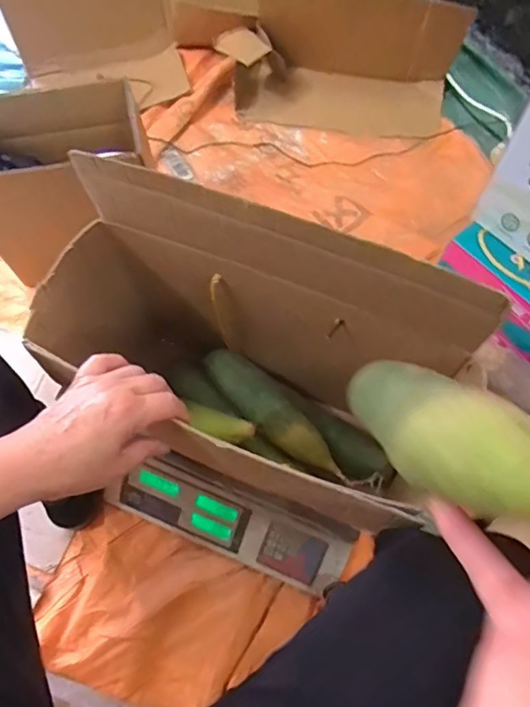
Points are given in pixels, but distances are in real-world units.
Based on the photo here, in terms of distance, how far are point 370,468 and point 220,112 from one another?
33.00 inches

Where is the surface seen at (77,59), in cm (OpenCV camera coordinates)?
(-39.9, -62.5, 110.9)

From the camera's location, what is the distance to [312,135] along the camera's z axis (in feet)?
3.463

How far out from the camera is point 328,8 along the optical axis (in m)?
0.967

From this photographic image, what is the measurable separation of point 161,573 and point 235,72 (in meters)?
0.942

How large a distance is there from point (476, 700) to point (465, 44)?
1.233 metres

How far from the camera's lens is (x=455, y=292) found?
35.8cm

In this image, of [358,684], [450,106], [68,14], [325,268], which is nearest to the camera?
[358,684]

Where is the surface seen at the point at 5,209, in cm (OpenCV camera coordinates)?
(-36.2, -20.1, 72.4)

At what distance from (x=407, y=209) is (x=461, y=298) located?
0.661 metres

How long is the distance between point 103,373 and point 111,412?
0.054m

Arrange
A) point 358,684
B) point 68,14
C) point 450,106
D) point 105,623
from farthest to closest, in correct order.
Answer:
point 450,106, point 68,14, point 105,623, point 358,684

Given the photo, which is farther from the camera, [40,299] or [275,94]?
[275,94]

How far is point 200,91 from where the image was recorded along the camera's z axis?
1070 millimetres

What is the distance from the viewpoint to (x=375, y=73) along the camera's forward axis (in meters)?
1.101

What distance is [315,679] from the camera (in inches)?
13.57

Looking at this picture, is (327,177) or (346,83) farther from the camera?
(346,83)

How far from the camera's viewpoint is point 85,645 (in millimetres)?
652

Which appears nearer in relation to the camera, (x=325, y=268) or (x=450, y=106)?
(x=325, y=268)

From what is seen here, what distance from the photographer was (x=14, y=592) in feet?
1.273

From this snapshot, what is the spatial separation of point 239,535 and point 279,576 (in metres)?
0.079

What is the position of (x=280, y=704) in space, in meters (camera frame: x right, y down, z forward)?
(0.010, 0.231, 0.343)

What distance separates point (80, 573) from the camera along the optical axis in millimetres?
699
